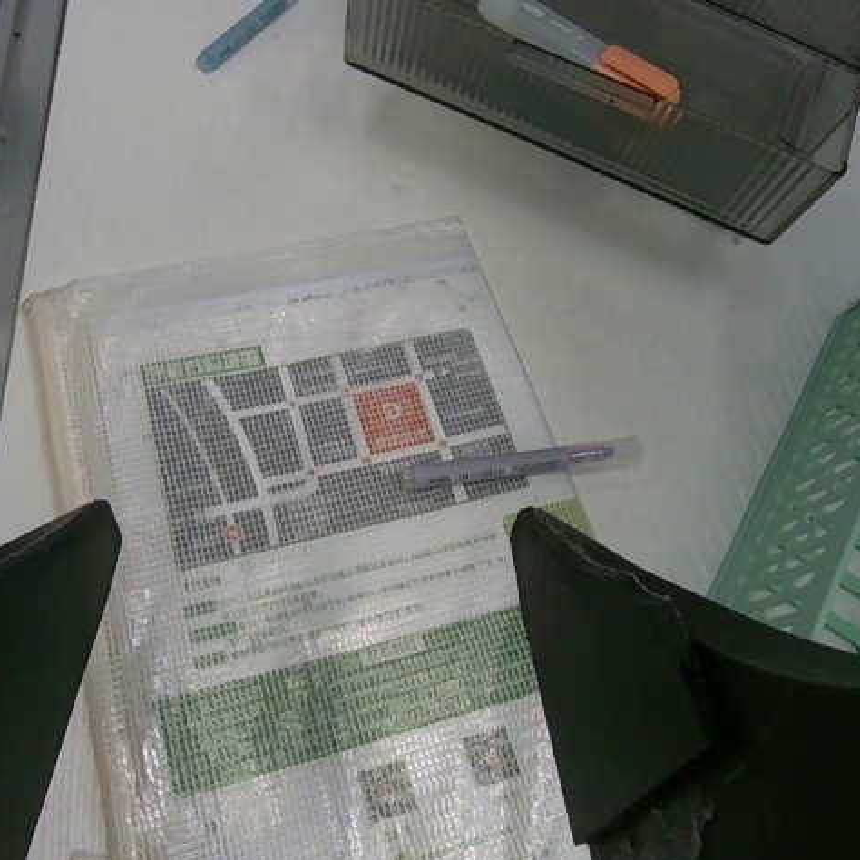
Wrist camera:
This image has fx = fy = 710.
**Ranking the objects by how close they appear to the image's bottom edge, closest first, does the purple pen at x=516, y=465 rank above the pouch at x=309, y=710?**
no

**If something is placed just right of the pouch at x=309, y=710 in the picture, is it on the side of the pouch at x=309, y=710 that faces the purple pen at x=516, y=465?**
yes

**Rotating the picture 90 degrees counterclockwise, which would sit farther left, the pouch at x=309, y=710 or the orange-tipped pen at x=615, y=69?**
the orange-tipped pen

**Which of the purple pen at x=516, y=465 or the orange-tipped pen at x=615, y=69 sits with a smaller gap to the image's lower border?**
the purple pen

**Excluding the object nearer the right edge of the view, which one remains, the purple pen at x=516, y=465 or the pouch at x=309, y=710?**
the pouch

